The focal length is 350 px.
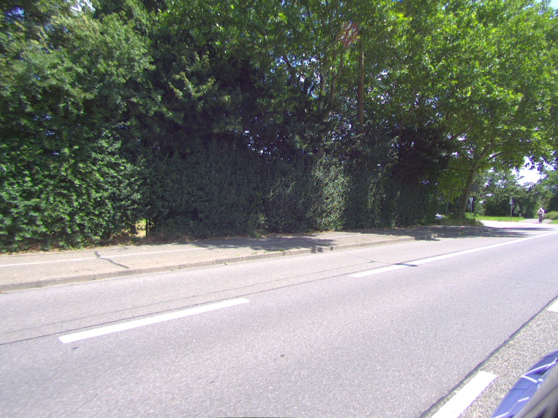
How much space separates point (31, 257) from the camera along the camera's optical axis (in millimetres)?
8274

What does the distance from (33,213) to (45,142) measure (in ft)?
6.24

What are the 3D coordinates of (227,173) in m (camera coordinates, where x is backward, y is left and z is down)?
(-13.74, 2.06, -1.35)

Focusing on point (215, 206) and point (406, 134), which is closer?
point (215, 206)

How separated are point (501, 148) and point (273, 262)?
1333 inches

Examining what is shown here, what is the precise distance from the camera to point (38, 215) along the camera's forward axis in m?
9.13

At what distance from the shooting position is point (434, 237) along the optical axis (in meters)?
18.2

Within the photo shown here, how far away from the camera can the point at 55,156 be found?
950 centimetres

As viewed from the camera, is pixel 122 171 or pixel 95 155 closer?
pixel 95 155

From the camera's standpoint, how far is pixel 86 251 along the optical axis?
9385mm

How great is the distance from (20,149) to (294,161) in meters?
11.1

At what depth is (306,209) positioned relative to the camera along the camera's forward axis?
16.9 meters

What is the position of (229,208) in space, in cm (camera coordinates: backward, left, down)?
(-1388, 202, 0)

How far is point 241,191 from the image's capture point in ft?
46.6

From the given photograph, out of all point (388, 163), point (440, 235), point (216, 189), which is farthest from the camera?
point (388, 163)

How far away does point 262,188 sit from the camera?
1509 centimetres

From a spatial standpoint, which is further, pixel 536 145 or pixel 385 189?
pixel 536 145

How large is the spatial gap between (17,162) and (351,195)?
49.7 ft

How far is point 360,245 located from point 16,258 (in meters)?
11.3

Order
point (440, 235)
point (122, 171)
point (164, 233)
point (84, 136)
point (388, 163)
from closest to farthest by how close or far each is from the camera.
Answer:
point (84, 136) < point (122, 171) < point (164, 233) < point (440, 235) < point (388, 163)

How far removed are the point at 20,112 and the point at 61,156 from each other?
4.83 feet

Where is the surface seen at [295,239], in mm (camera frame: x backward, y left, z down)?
(-14037, -661, 1180)

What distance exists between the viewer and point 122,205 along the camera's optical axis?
35.1 feet
